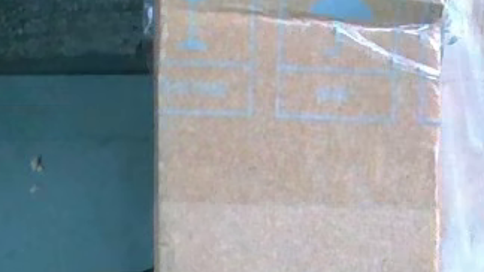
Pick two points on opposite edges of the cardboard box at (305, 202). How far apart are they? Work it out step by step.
Actual size ~ 5.1 cm
Opposite edges: (159, 201), (435, 204)
Apparent size = sqrt((435 - 159)**2 + (204 - 201)**2) = 276 px
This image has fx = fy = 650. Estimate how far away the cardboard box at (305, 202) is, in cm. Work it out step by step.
Depth = focal length * actual size / apparent size = 650 * 5.1 / 276 = 12.0 cm
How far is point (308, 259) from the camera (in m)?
0.12
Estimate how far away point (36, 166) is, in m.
0.44
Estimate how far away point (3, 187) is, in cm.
44.4
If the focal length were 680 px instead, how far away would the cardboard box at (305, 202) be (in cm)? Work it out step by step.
Depth = focal length * actual size / apparent size = 680 * 5.1 / 276 = 12.6 cm
